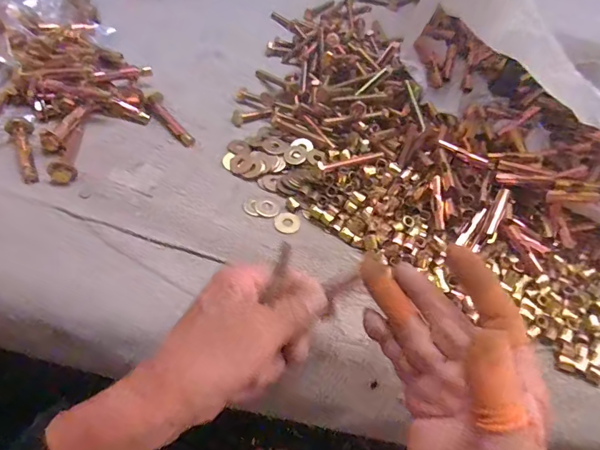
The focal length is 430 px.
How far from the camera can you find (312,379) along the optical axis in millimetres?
293

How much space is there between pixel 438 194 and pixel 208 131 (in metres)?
0.210

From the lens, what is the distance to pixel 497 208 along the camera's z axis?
343mm

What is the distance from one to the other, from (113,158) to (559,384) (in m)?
0.370

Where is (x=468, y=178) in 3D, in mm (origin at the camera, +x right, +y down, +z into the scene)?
(138, -38, 352)

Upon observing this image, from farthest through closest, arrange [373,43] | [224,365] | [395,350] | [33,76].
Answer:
[373,43] → [33,76] → [395,350] → [224,365]

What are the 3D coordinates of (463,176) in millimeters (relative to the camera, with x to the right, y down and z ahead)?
(134, -40, 354)

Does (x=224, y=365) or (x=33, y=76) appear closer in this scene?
(x=224, y=365)

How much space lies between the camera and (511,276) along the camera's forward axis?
1.092 ft

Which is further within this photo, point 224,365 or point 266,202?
point 266,202

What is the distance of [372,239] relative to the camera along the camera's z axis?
0.335m

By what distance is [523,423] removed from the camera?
0.566 ft

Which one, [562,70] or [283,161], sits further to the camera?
[283,161]

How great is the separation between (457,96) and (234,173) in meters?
0.254

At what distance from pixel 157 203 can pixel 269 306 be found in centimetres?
14.7

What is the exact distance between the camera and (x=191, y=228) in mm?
331

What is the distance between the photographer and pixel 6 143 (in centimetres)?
34.3

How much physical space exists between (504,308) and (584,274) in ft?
0.572

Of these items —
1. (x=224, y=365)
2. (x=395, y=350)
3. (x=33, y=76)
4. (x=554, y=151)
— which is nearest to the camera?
(x=224, y=365)

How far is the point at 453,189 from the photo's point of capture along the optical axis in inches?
13.81

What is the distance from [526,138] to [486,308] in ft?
0.880

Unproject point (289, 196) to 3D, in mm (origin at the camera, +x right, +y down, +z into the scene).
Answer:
(-9, -24, 364)

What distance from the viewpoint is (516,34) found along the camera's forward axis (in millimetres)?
327
